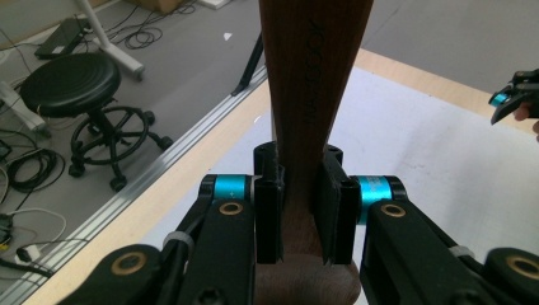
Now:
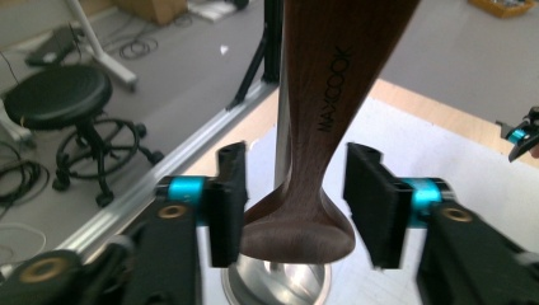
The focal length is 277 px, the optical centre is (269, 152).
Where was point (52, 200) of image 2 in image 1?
[69, 185]
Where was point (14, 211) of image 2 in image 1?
[35, 197]
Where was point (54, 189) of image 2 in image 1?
[70, 176]
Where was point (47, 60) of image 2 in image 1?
[57, 52]
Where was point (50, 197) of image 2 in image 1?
[67, 183]
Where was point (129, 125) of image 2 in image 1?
[138, 113]
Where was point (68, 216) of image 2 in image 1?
[84, 200]
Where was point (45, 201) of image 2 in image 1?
[62, 186]
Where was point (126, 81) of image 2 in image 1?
[133, 71]
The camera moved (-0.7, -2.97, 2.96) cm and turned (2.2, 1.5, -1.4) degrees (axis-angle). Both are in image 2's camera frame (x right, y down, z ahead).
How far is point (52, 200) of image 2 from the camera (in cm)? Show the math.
Match in image 1: (69, 185)
Lens distortion: small
With the camera's turn undone = (69, 185) rotated by (-2.2, -1.5, 1.4) degrees = (56, 191)
Disparity in y = 191 - 200 = -9 px, too small to triangulate
Depth: about 115.7 cm
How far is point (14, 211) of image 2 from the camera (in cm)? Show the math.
Match in image 1: (35, 197)
Lens distortion: small
With the camera's turn undone = (35, 197) rotated by (-2.2, -1.5, 1.4) degrees = (19, 203)
Disparity in y = 203 - 211 = -8 px, too small to triangulate
Depth: about 112.5 cm
